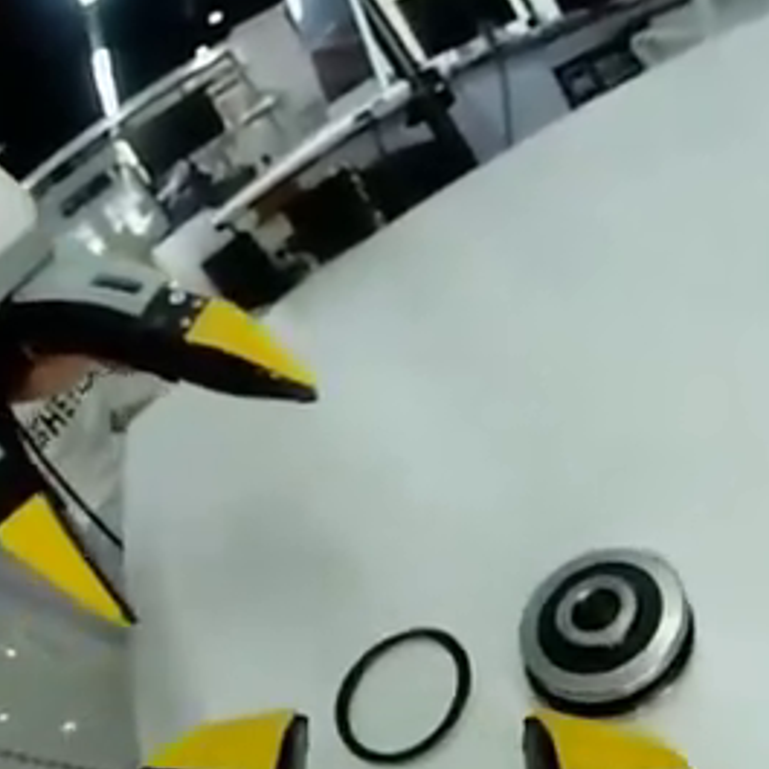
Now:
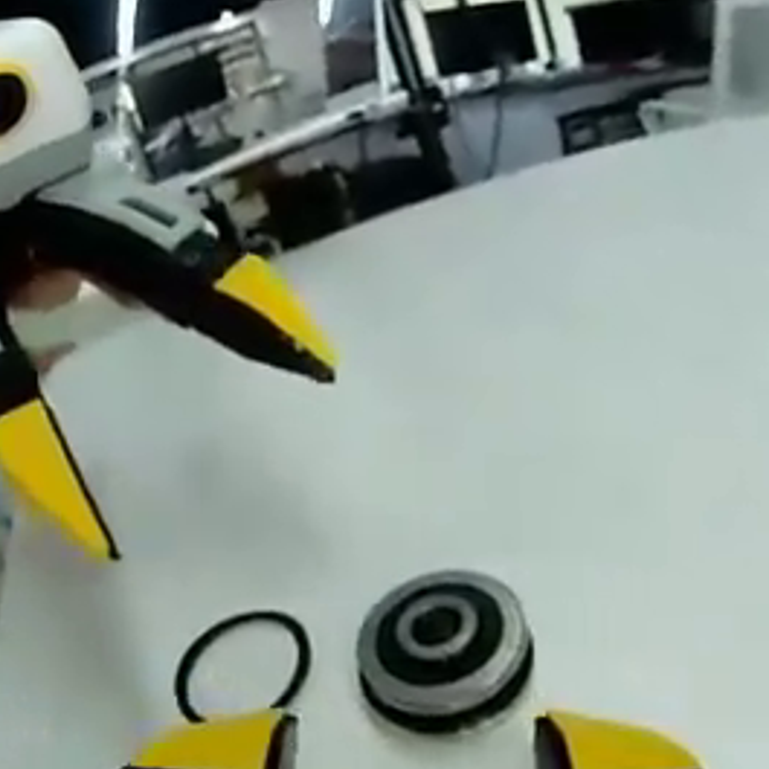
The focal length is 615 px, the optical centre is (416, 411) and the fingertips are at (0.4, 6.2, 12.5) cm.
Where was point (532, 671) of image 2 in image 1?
[694, 641]
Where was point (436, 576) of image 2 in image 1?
[584, 559]
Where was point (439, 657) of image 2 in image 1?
[604, 642]
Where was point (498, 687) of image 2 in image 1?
[668, 661]
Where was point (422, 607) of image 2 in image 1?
[578, 594]
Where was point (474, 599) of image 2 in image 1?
[629, 576]
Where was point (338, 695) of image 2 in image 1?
[505, 697]
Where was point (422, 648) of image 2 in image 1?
[586, 635]
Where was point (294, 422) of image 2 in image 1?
[353, 442]
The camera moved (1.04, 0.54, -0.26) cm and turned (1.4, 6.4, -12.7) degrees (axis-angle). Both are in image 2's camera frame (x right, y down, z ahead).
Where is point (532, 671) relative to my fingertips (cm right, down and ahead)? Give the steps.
Match in image 1: (694, 641)
Lens distortion: too large to triangulate
Depth ≈ 13.9 cm
Right of the camera ≈ 2.8 cm
Down from the camera ≈ 6.4 cm
From the fingertips = (right, down, depth) − fingertips = (2.8, 6.4, 13.9) − (0.4, 6.2, 12.5) = (2.4, 0.2, 1.4) cm
If I closed now, would that point be between the fingertips? maybe
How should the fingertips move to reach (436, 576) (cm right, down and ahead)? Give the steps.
Match in image 1: (584, 559)
Lens distortion: too large to triangulate
Depth ≈ 15.8 cm
Right of the camera ≈ 0.5 cm
Down from the camera ≈ 4.4 cm
From the fingertips = (right, down, depth) − fingertips = (0.5, 4.4, 15.8) − (0.4, 6.2, 12.5) = (0.1, -1.8, 3.3) cm
If I closed now, would that point be between the fingertips? no
